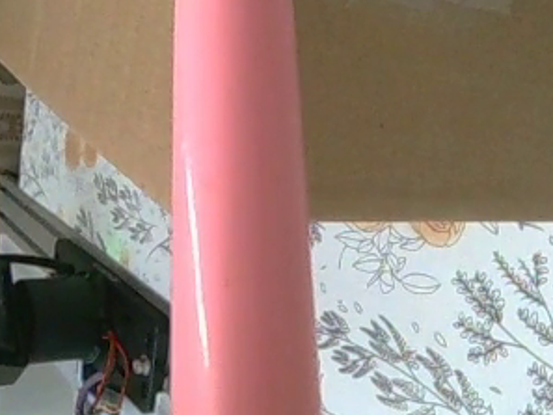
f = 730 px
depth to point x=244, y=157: 5.7 cm.
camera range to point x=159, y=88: 13.2 cm.
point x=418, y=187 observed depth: 15.5 cm.
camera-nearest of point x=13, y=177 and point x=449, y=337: Point x=449, y=337.
